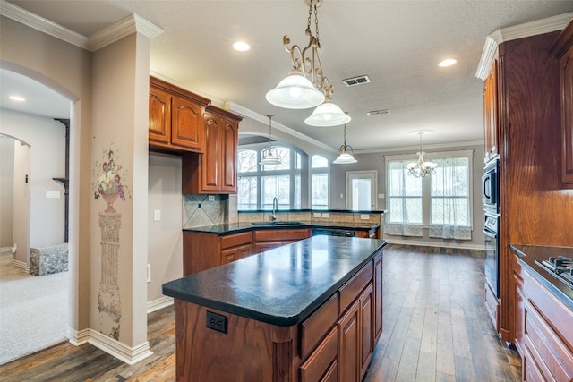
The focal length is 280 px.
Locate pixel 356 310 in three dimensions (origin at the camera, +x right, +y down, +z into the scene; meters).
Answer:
(0.41, 0.71, 1.67)

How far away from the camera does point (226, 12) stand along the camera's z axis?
6.91 feet

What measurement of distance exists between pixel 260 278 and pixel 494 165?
233 cm

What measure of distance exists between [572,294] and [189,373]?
1656 millimetres

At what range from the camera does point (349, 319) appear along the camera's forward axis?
155 cm

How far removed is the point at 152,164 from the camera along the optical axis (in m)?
3.22

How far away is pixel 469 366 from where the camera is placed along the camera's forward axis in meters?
2.16

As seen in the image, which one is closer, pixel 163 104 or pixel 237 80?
pixel 163 104

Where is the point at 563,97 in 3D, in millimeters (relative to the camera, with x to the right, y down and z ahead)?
(2001, -679, 2049)

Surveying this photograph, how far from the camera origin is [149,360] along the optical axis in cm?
219

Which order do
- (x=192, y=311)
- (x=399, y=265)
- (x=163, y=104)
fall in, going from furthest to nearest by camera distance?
(x=399, y=265) > (x=163, y=104) > (x=192, y=311)

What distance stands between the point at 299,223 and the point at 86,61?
3198 millimetres

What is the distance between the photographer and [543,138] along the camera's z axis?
220 cm

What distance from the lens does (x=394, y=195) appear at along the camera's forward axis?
780 centimetres

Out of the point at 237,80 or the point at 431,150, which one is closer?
the point at 237,80

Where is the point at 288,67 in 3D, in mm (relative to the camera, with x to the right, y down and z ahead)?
(24, -1306, 2998)

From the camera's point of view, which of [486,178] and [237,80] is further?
[237,80]

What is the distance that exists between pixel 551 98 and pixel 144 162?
3.21 metres

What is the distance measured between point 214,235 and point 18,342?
187 centimetres

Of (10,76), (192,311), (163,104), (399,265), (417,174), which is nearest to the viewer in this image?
(192,311)

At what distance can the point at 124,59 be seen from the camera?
2.30 metres

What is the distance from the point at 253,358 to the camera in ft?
3.45

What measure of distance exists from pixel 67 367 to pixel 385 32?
11.8 ft
